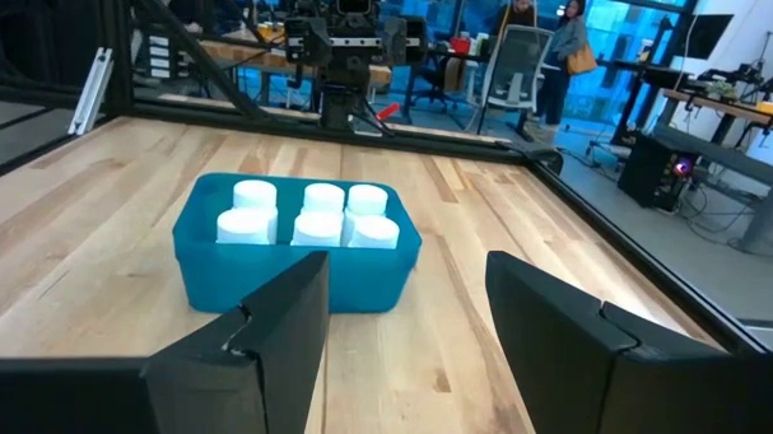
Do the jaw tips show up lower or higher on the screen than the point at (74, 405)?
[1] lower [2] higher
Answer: [2]
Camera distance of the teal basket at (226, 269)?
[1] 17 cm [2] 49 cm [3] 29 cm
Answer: [3]
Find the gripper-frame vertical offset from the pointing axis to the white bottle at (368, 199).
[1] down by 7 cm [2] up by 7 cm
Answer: [1]
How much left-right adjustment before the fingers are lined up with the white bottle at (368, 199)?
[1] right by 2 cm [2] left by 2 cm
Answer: [2]
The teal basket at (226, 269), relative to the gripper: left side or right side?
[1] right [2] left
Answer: [2]
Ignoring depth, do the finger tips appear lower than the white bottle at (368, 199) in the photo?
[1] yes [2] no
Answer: [1]
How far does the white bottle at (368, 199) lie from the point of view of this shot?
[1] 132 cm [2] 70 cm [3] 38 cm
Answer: [3]
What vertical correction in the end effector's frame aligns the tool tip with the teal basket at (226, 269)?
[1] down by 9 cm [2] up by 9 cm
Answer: [1]
